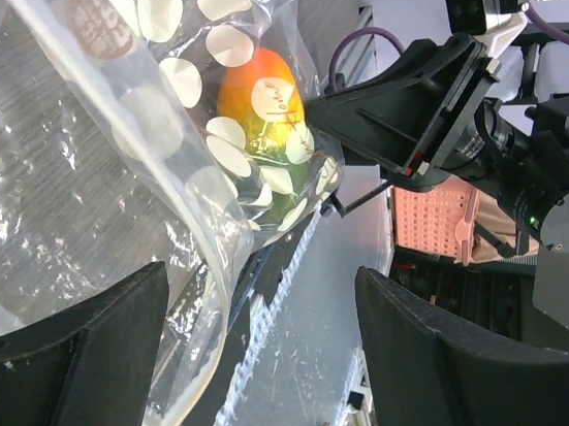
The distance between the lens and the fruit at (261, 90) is 25.2 cm.
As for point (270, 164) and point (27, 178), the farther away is point (270, 164).
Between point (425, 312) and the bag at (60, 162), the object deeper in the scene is the bag at (60, 162).
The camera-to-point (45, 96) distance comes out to 16.8 cm.
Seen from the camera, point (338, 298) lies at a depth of 59.5 cm.
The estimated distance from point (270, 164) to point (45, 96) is 13.1 cm.
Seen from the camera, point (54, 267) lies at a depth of 17.5 cm.
